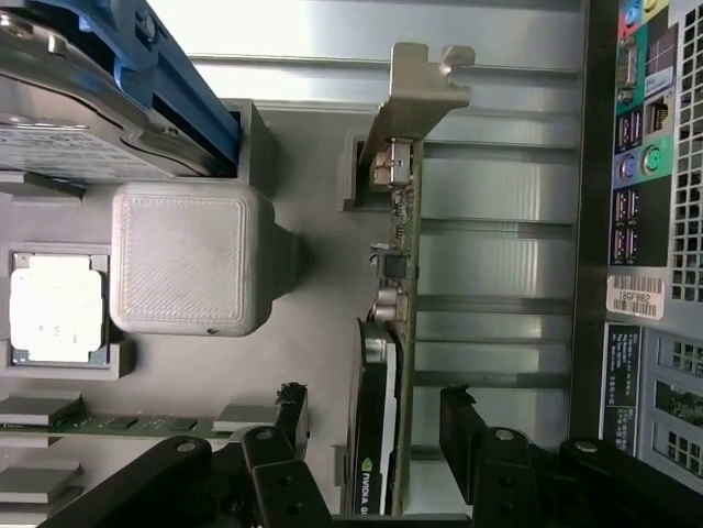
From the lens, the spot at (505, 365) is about 227 mm away.
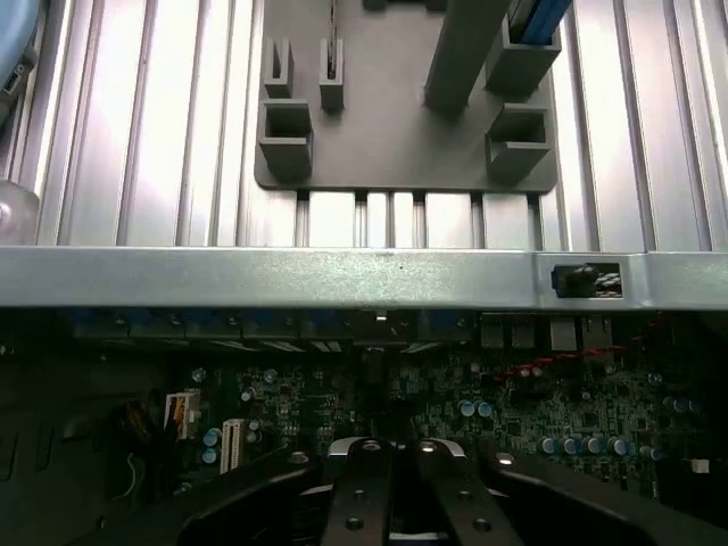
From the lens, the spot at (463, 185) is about 308 mm away.
